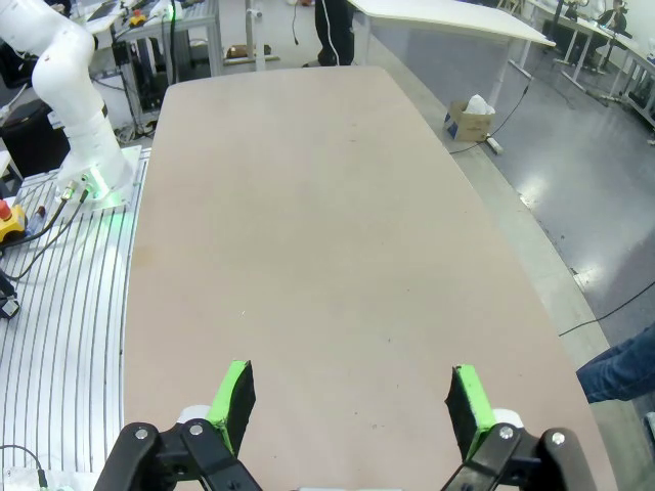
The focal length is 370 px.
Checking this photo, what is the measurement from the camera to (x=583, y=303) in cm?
152.6

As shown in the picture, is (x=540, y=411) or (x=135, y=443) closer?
(x=135, y=443)

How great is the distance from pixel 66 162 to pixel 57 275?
296mm

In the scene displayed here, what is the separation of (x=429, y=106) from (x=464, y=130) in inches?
18.21

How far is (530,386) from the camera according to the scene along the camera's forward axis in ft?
1.37

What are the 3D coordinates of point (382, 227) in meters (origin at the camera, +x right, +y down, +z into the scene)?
(0.085, -0.049, 0.574)

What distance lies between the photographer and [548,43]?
62.46 inches

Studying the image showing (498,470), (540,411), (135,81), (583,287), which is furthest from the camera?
(135,81)

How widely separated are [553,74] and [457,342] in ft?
15.26

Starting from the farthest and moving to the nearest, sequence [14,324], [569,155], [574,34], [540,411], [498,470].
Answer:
[574,34], [569,155], [14,324], [540,411], [498,470]

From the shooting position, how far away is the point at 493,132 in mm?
2415

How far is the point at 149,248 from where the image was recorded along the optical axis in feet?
1.74

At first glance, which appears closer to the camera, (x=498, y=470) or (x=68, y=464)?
(x=498, y=470)

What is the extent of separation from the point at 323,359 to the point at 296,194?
0.29m

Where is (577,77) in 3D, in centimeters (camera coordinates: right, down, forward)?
(327.9, -238.6, 360.8)

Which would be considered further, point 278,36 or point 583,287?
point 278,36

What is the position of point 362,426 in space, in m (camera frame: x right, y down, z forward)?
(0.040, 0.191, 0.388)

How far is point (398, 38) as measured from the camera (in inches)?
140.34

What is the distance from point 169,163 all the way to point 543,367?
730mm

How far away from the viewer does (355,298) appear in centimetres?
49.3

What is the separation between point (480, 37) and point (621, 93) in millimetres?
3760

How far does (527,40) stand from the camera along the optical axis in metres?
1.59

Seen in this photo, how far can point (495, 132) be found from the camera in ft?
7.93
